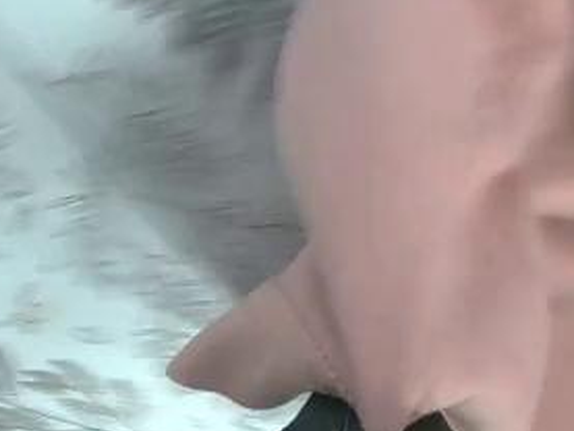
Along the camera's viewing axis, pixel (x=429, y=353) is 13cm out.
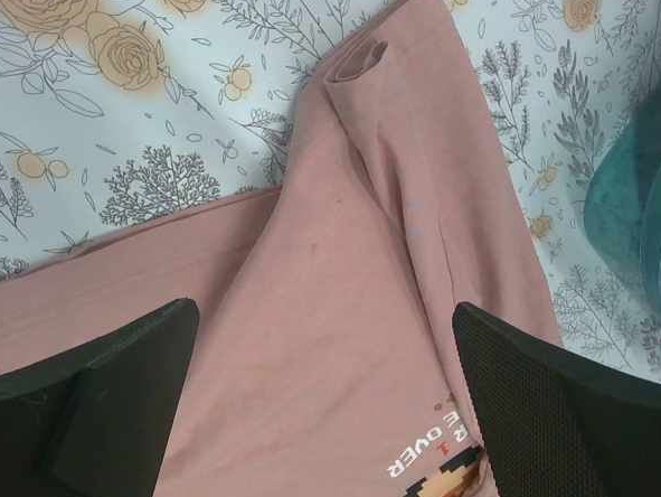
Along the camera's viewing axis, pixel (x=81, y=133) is 20cm out.
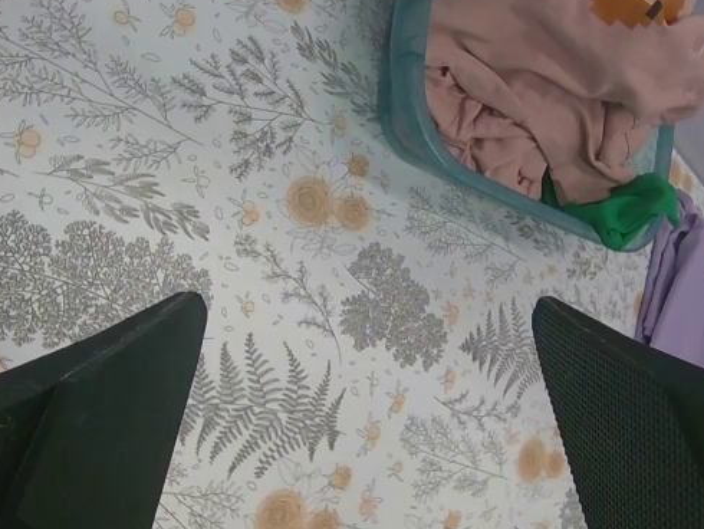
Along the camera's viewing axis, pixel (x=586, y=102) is 49cm out.
